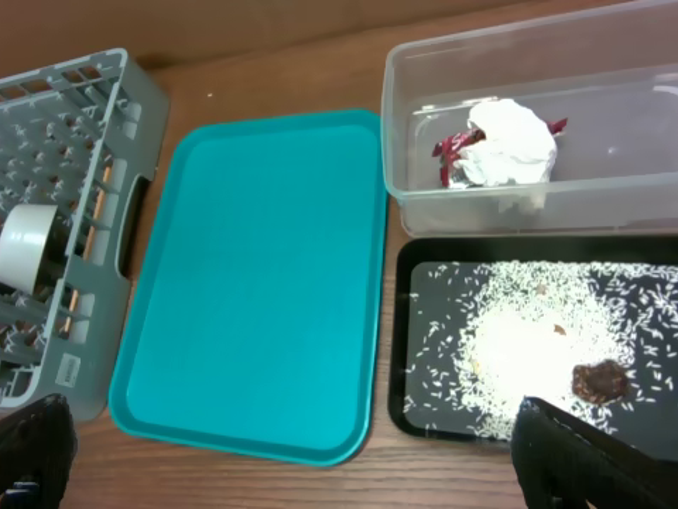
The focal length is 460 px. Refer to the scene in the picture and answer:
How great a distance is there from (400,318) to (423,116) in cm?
25.2

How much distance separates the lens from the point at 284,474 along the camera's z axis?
0.442 m

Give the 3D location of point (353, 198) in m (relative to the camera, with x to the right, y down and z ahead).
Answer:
(0.016, -0.066, 0.548)

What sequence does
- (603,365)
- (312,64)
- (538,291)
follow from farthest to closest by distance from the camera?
(312,64)
(538,291)
(603,365)

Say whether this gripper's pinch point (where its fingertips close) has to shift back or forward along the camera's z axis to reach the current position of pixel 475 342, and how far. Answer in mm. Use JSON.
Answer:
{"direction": "forward", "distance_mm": 357}

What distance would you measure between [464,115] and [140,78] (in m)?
0.450

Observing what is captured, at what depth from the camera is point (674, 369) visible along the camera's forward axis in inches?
16.03

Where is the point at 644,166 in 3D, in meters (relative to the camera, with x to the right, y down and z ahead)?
(0.300, -0.087, 0.483)

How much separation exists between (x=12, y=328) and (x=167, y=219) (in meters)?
0.261

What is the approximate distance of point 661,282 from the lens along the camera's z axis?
43.7 cm

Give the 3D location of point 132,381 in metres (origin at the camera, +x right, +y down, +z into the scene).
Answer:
(-0.245, 0.150, 0.519)

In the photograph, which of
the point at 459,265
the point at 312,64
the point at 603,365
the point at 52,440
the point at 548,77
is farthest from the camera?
the point at 312,64

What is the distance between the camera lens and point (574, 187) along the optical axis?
0.391 metres

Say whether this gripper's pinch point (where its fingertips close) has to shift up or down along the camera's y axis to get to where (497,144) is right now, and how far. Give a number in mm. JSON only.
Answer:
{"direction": "up", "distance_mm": 143}

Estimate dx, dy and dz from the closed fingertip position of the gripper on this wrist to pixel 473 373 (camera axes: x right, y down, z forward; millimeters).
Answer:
(134, 76, 346)

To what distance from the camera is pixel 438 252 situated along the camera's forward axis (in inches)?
18.88

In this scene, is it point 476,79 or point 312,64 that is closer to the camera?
point 476,79

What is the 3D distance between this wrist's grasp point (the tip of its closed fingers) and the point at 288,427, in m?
0.392

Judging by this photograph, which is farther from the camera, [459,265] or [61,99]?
[61,99]

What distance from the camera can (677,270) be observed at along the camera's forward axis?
0.438m

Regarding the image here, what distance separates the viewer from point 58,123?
703 millimetres

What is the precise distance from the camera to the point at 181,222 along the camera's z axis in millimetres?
596

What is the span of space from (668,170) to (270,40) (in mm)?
526

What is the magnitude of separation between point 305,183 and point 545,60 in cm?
29.2

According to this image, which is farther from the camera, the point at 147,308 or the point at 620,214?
the point at 147,308

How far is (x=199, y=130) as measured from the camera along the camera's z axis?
2.078 feet

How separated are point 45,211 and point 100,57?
26.2 centimetres
